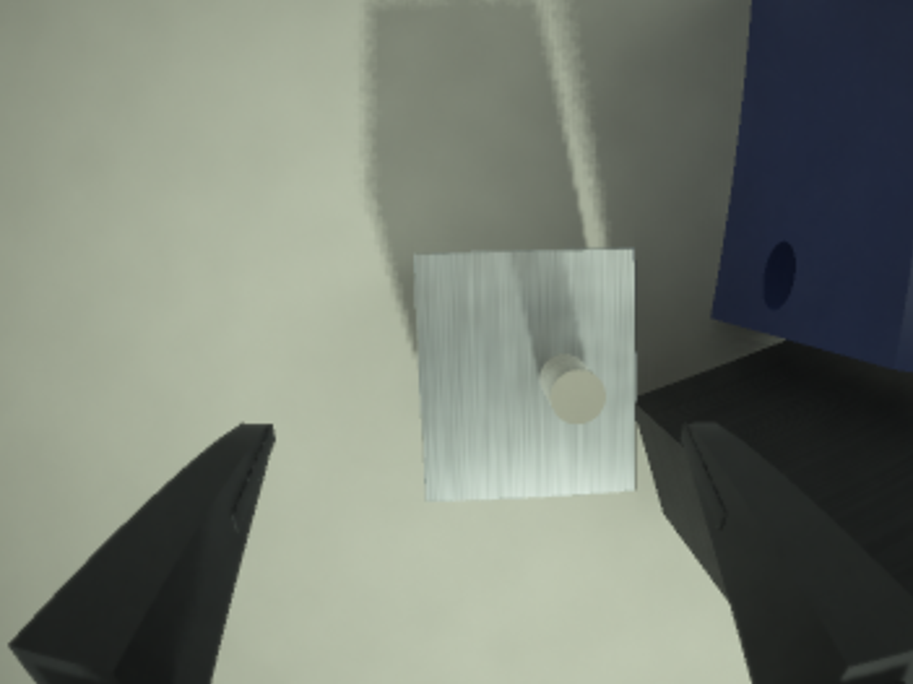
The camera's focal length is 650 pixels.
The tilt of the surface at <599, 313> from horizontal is 0°.
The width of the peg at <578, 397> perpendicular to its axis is 1.3 cm.
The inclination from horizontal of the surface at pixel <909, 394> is 90°.
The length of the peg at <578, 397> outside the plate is 2.5 cm.
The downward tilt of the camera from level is 82°.
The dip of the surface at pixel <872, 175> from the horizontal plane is 90°.
